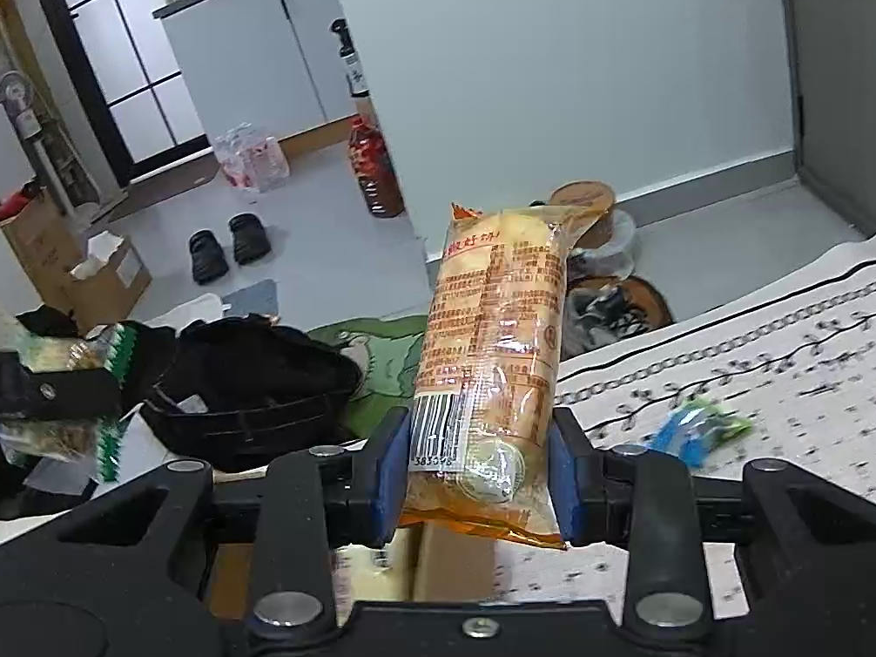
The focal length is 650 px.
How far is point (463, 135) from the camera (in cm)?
135.6
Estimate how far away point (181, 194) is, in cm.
258.7
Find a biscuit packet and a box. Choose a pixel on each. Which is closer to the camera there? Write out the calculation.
Biscuit packet: at (484, 389), depth ≈ 13.4 cm
Box: at (38, 235), depth ≈ 159.4 cm
Comparison: 13.4 < 159.4
Closer: biscuit packet
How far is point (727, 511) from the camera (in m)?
0.09
